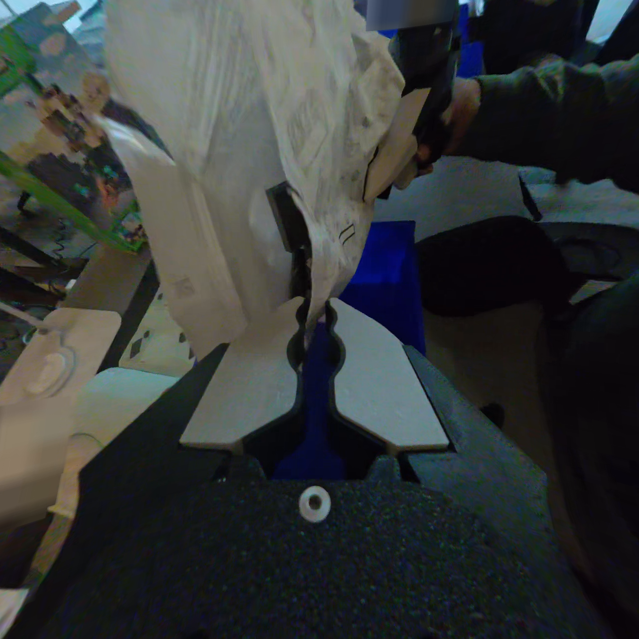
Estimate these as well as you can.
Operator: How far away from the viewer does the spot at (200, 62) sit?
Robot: 94 mm
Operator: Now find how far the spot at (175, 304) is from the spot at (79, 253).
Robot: 2104 mm
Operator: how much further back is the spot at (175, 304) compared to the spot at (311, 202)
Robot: 27 mm
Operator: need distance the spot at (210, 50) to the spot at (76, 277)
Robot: 1959 mm
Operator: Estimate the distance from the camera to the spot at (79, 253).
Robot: 1651 mm
